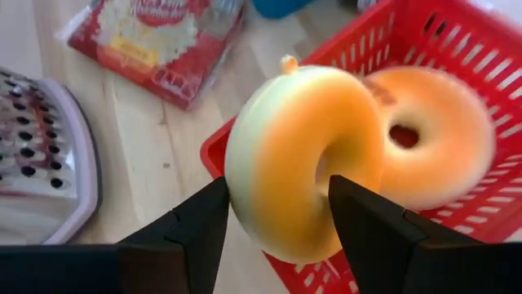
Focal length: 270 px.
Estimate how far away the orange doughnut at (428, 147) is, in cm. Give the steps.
Real size ≈ 7.4 cm
Edge pixels: (426, 67), (442, 204)
Apparent size = √((442 - 426)² + (204 - 67)²) = 138 px
Depth = focal length · real size / apparent size = 270 · 7.4 / 138 = 14.5 cm
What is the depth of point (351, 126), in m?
0.09
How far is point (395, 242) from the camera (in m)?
0.06
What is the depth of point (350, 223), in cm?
8.7
